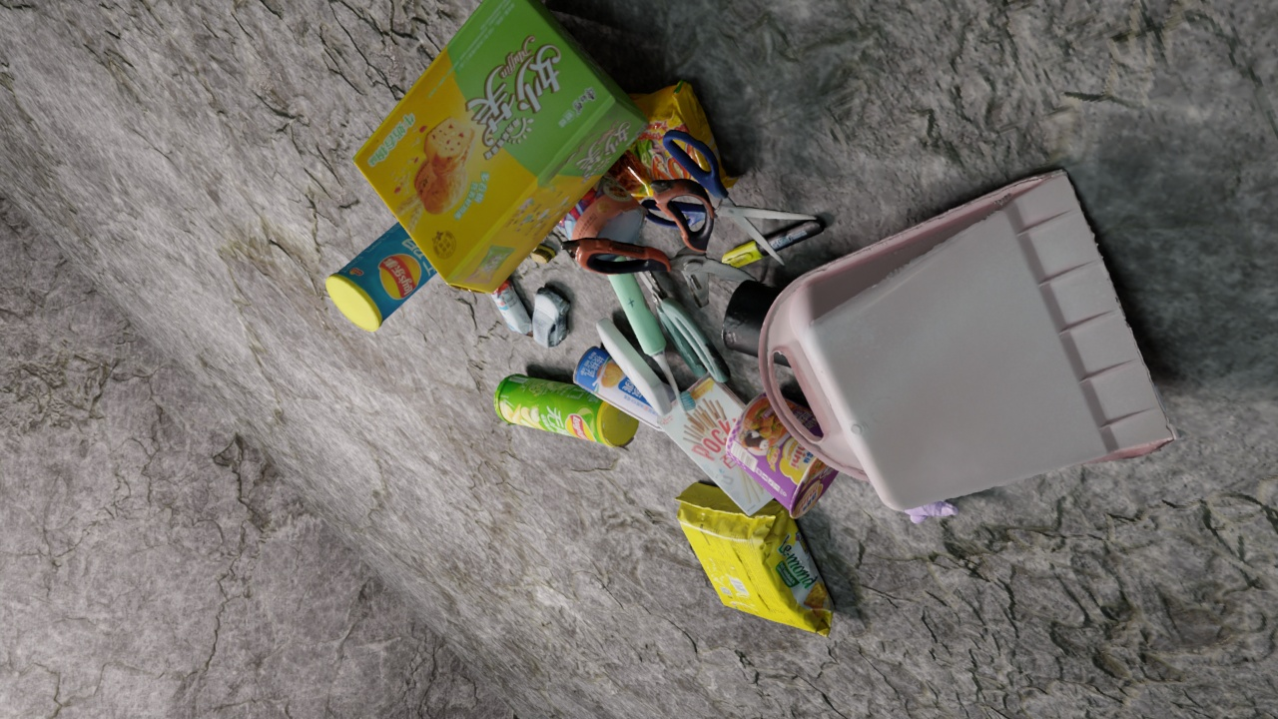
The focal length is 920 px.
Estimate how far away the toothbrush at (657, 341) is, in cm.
97.1
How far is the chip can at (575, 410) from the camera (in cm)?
120.8
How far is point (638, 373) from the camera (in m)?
1.019
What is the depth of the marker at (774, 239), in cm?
81.7
